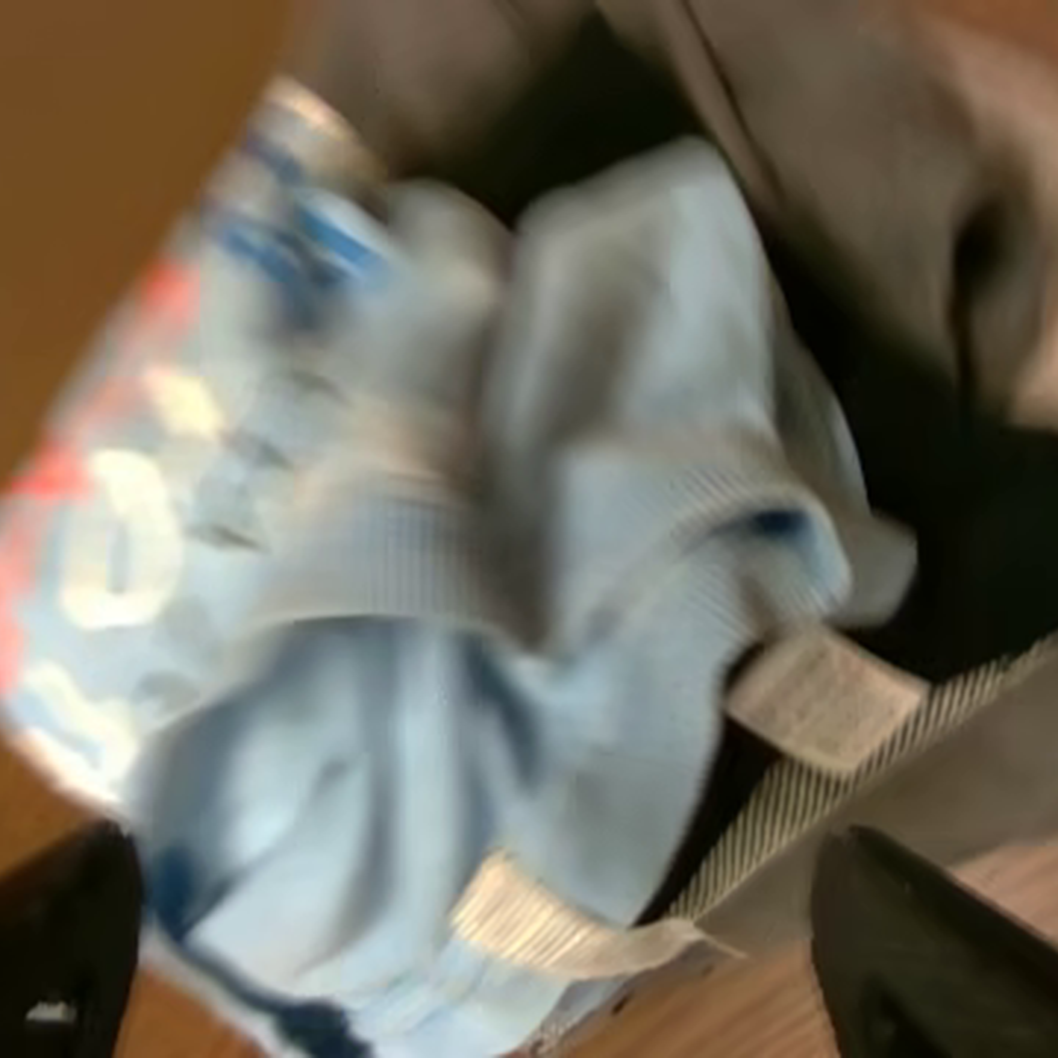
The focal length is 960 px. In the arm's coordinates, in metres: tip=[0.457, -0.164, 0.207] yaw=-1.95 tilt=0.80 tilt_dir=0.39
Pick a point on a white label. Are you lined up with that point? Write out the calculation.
White label: pixel (824, 700)
Where the gripper would land if it went straight down: (816, 755)
Error right in the image ≈ 0.003 m
Error up in the image ≈ 0.011 m
Image right, in the arm's axes = (cos(yaw), sin(yaw)) = (cos(-1.95), sin(-1.95)) = (-0.370, -0.929)
Image up, in the arm's axes = (-sin(yaw), cos(yaw)) = (0.929, -0.370)
Move = error right · image right + error up · image up = 0.003 · (-0.370, -0.929) + 0.011 · (0.929, -0.370) = (0.009, -0.007) m
New position = tip + move = (0.457, -0.164) + (0.009, -0.007) = (0.466, -0.171) m
Length of the move = √(0.009² + (-0.007)²) = 0.011 m
Lined up (within 0.02 m)? 0.011 < 0.02, so yes
